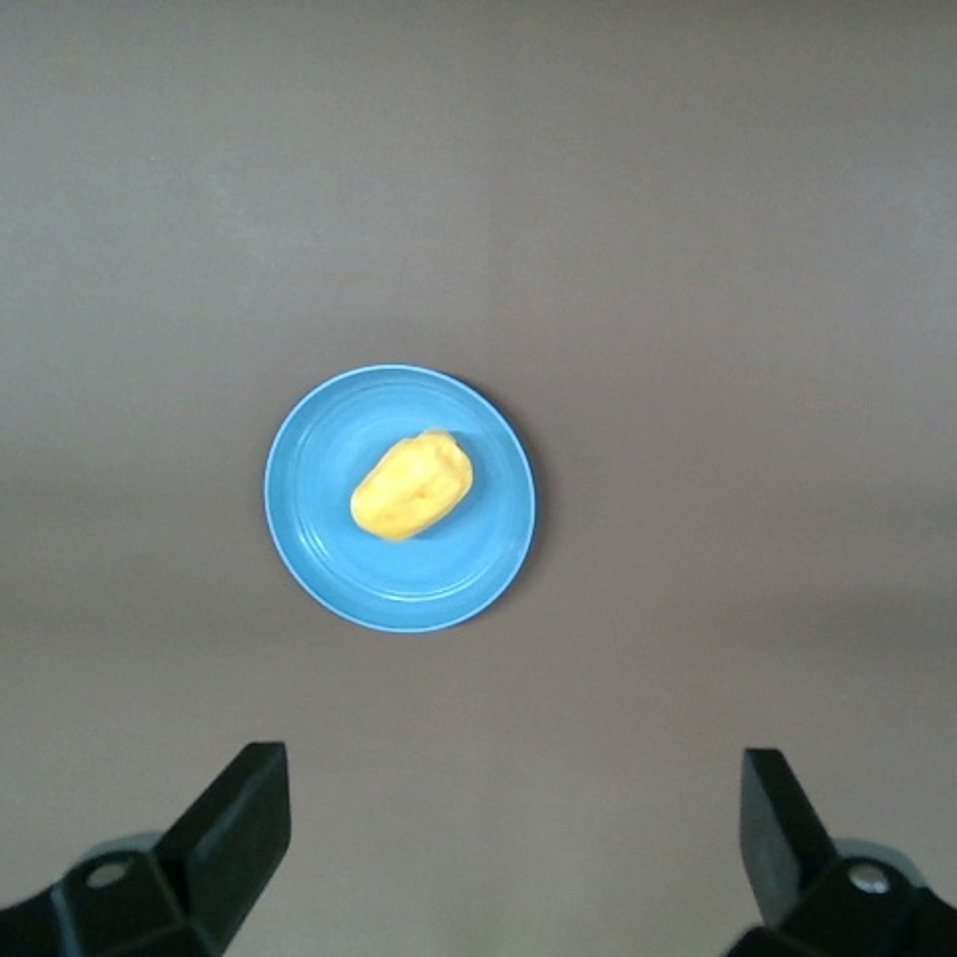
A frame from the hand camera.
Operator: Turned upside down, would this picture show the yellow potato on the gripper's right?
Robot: yes
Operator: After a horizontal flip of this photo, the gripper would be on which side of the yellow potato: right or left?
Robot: left
